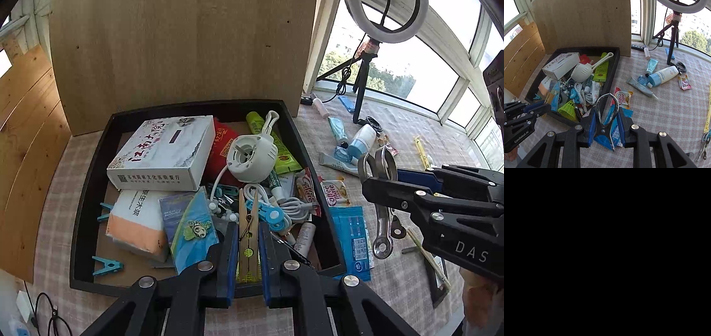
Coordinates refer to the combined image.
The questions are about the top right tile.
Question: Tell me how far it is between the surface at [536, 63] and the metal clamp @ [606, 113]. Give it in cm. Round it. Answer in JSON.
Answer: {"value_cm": 55}

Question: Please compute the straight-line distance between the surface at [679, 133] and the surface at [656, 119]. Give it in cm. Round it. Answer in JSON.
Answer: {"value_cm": 10}

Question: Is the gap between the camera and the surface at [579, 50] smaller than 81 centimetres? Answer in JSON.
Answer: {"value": true}

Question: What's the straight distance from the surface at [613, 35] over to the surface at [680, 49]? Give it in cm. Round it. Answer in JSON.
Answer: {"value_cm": 37}

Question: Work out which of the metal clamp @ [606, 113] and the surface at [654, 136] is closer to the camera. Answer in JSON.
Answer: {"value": "surface at [654, 136]"}

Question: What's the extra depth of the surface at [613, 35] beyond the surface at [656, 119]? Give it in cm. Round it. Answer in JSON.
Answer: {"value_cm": 10}

